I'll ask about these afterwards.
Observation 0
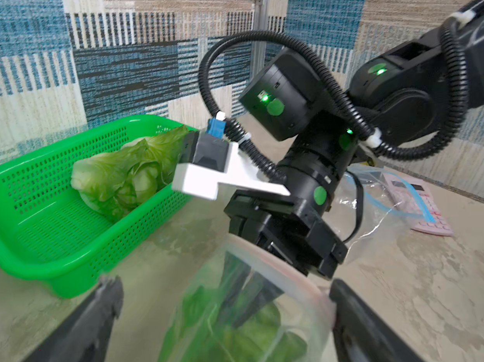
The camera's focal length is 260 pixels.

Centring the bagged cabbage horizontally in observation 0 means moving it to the right.
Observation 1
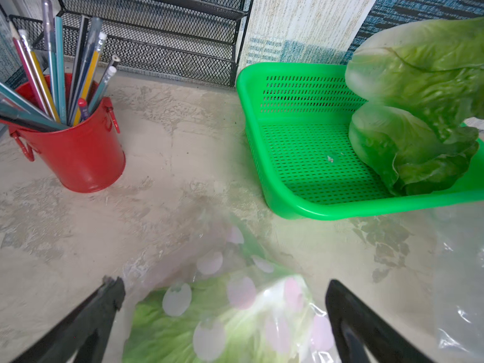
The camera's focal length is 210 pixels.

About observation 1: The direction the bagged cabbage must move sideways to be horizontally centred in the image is left.
